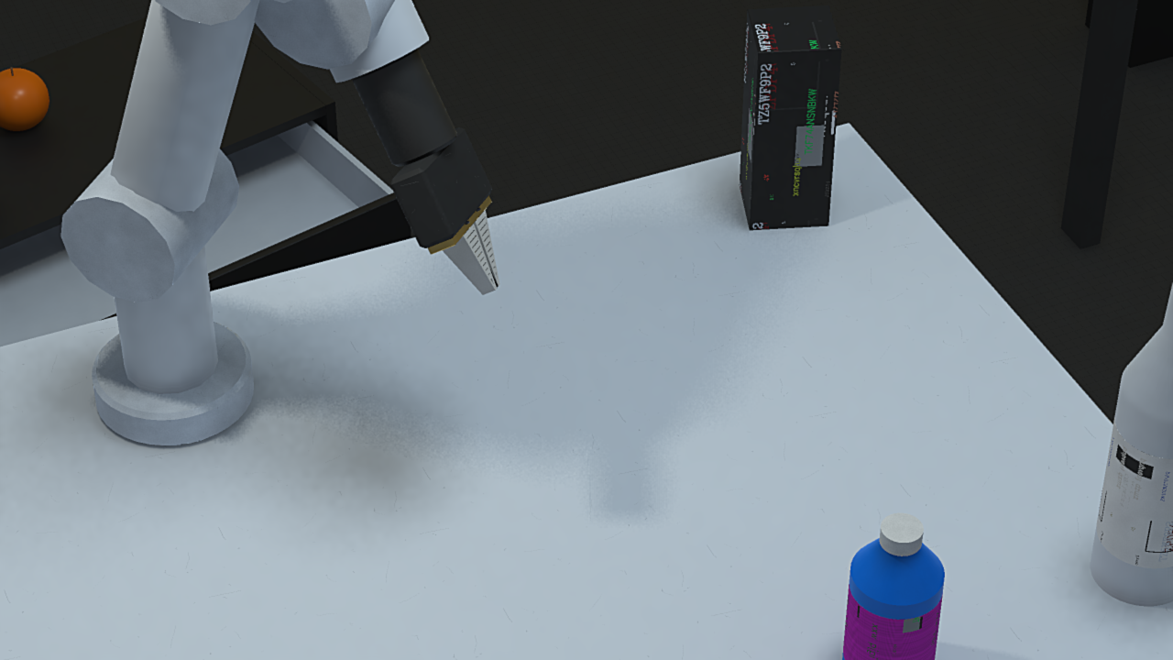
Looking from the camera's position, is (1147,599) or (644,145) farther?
(644,145)

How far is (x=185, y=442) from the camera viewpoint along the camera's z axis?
2147mm

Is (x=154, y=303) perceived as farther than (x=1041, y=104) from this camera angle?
No

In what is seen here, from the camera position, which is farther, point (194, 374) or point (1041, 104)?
point (1041, 104)

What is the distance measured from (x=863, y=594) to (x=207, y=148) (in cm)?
58.3

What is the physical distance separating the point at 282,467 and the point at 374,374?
13.1 centimetres

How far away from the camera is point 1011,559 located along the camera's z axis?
2.05 metres

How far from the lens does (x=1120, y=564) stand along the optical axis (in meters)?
2.00

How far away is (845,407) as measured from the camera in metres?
2.19

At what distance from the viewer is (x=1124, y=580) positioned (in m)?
2.01

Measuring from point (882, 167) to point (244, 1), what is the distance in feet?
2.58

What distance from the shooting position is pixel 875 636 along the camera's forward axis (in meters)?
1.91

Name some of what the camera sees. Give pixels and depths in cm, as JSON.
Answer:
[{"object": "box", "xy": [789, 116], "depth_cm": 229.0}]

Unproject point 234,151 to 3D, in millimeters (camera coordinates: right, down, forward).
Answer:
(-405, -205, 3089)

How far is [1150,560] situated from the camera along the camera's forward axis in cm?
198.5

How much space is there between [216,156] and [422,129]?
0.18 metres

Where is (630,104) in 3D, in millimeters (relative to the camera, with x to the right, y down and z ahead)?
(64, -333, 3961)

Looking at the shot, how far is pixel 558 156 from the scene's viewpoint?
3861 millimetres
